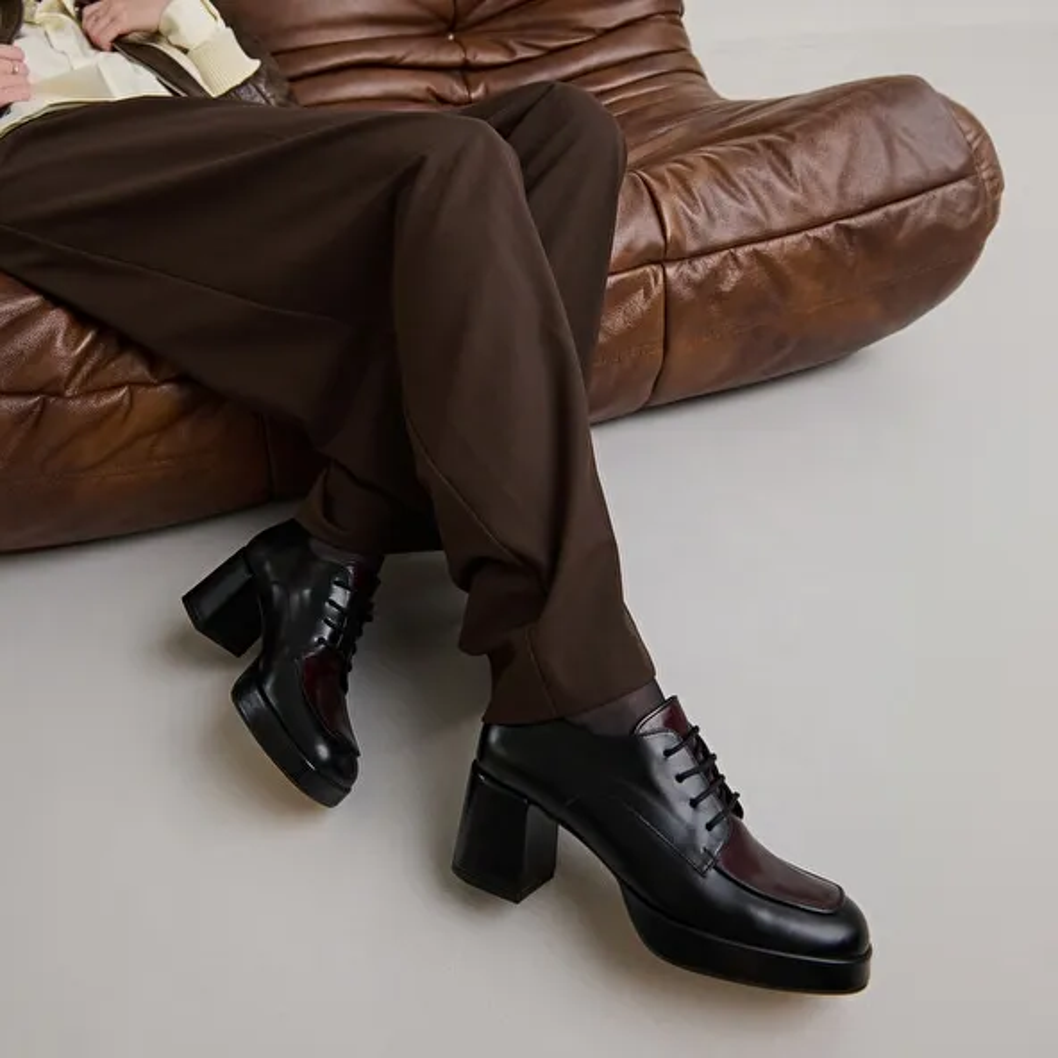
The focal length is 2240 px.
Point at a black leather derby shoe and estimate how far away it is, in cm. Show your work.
Location: (658, 849)
Endpoints: (479, 753), (869, 964)
Size in pixels = sqrt((869 - 479)**2 + (964 - 753)**2) = 443 px
Physical size ~ 24.9 cm
Depth = focal length * physical size / size in pixels = 2240 * 24.9 / 443 = 125.9 cm
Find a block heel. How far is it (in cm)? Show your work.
Location: (503, 840)
Endpoints: (472, 767), (526, 896)
Size in pixels = sqrt((526 - 472)**2 + (896 - 767)**2) = 140 px
Physical size ~ 8.1 cm
Depth = focal length * physical size / size in pixels = 2240 * 8.1 / 140 = 129.6 cm
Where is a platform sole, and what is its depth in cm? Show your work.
Location: (528, 865)
Endpoints: (463, 822), (860, 990)
Size in pixels = sqrt((860 - 463)**2 + (990 - 822)**2) = 431 px
Physical size ~ 24.9 cm
Depth = focal length * physical size / size in pixels = 2240 * 24.9 / 431 = 129.4 cm
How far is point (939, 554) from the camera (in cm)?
161.7
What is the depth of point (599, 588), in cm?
127.3
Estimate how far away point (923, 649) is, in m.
1.508
